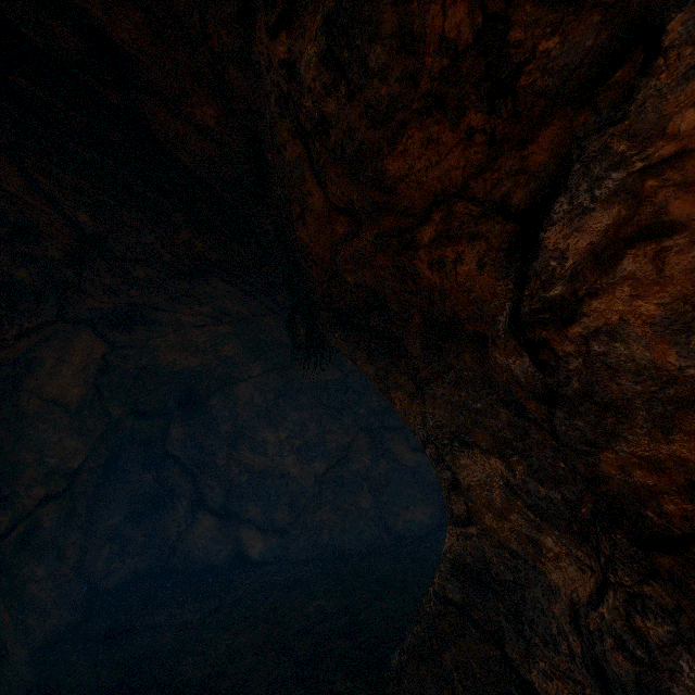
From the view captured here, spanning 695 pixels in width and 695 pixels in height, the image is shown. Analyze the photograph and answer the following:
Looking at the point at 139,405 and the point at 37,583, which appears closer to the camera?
the point at 37,583

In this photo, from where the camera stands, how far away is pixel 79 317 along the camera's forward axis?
4711 millimetres

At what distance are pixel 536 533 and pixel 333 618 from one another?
12.1 feet

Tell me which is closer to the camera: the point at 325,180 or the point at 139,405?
the point at 325,180

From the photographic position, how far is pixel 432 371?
3.09 m

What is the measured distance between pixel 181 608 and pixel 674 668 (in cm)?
638

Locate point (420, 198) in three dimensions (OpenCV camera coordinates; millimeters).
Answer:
(302, -614, 1430)

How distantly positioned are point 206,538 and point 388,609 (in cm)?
479

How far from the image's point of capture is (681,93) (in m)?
0.86

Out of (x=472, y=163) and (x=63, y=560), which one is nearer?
(x=472, y=163)

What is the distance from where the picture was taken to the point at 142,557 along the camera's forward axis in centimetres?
743

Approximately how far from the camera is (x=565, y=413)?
1.20m

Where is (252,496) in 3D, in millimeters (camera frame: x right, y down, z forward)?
(-2222, 3491, 8125)

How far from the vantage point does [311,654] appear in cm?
386

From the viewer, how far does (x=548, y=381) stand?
122cm

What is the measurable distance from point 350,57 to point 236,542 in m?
8.91

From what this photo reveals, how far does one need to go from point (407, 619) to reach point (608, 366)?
4.61 meters

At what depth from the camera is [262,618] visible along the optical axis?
15.9 ft

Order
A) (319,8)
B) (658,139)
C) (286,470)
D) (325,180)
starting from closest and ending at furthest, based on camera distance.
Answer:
(658,139)
(319,8)
(325,180)
(286,470)

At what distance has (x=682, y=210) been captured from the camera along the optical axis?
80 centimetres

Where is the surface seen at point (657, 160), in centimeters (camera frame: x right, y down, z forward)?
(78, -47, 87)

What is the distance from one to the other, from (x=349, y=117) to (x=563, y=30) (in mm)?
757

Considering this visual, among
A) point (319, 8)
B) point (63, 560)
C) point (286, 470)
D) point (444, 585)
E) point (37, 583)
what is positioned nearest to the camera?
point (319, 8)
